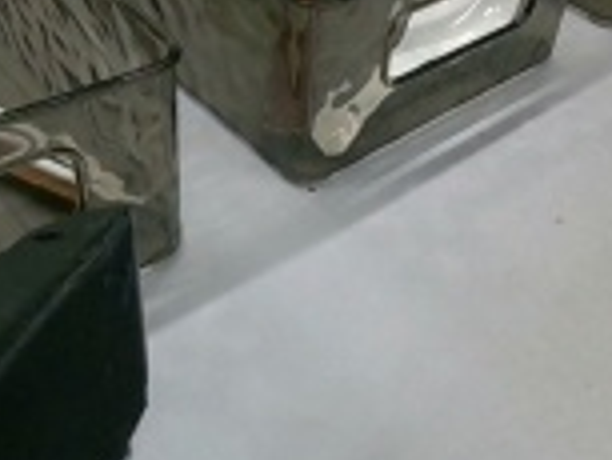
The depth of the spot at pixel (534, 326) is 0.28 metres.
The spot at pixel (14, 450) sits 0.07 metres from the camera.
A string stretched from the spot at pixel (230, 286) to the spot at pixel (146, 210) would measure 0.04 metres.
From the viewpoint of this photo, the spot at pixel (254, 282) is 0.28 metres away.
